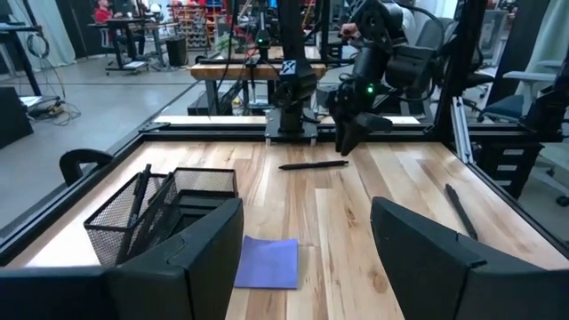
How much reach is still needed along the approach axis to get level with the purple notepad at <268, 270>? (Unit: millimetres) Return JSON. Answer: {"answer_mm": 201}
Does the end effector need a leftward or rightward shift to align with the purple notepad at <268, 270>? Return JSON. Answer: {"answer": "left"}
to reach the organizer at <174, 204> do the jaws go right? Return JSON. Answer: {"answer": false}
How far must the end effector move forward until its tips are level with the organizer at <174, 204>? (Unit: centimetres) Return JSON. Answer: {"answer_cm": 26.0}
